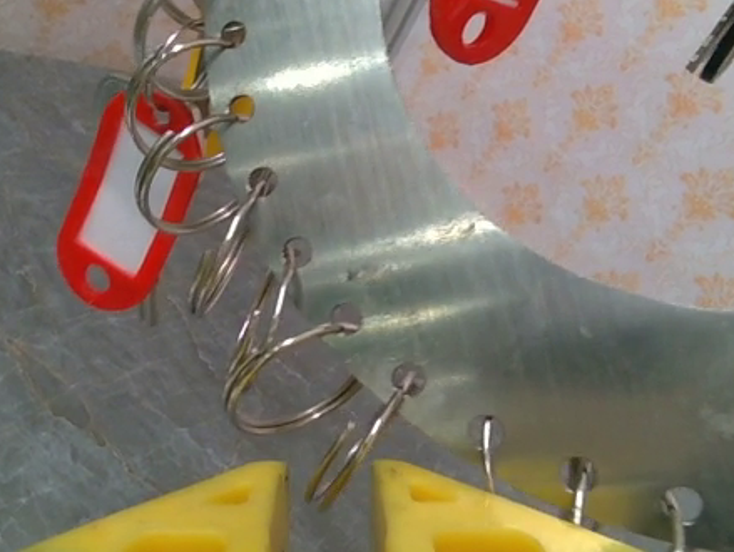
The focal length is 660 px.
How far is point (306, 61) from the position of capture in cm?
10.3

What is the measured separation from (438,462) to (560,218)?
369 millimetres

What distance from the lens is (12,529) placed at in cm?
25.8

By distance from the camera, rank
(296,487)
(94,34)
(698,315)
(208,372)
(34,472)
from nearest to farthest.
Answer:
(698,315) < (34,472) < (296,487) < (208,372) < (94,34)

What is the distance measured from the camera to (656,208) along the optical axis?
0.623 meters

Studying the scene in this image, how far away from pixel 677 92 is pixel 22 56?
58.5 centimetres

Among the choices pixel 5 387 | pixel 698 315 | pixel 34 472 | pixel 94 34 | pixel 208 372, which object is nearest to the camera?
pixel 698 315

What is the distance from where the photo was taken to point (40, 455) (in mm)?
286

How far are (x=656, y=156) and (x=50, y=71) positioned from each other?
21.79 inches

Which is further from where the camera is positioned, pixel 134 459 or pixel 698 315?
pixel 134 459

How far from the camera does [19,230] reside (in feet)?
1.255

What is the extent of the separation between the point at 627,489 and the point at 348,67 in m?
0.076

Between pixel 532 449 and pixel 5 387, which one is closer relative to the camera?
pixel 532 449

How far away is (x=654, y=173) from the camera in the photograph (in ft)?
2.045

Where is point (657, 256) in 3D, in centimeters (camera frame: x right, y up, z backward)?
(27.1, 1.9, -62.4)

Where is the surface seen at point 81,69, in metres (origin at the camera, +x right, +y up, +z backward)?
(-0.259, 0.187, -0.569)

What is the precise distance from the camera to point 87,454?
298 millimetres

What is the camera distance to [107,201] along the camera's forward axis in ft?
0.411

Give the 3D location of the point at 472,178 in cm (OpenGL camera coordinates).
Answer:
(12.2, 11.5, -76.7)

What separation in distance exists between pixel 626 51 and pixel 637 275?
21.7cm

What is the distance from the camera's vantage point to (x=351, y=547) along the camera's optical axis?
0.331 meters

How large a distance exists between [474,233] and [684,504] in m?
0.049

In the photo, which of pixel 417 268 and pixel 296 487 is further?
pixel 296 487
